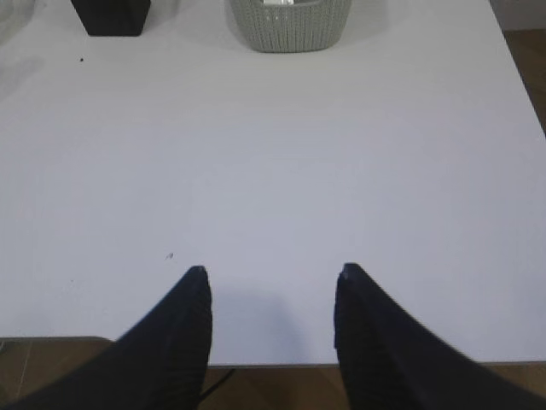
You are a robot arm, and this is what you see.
Q1. From where this photo was taken, how far away is the basket at pixel (289, 21)? Measure in m. Number only.
A1. 0.480

Q2. Quick one: depth of the spot at (28, 186)? Measure in m. Number only.
A2. 0.453

Q3. Estimate the real-world distance between the spot at (317, 180) and the basket at pixel (289, 21). Measure in m. Number only.
A3. 0.189

Q4. distance from camera to the spot at (200, 256)? Measure in m. Number only.
A4. 0.401

Q5. Out of the spot at (317, 180) and the spot at (208, 20), which is closer in?
A5. spot at (317, 180)

Q6. Estimate the distance that separates the spot at (208, 20) and the spot at (473, 318). Measure in m. Number only.
A6. 0.475

Q7. In this picture, how far from the camera is the spot at (171, 134)? Measure in m. Number only.
A7. 0.477

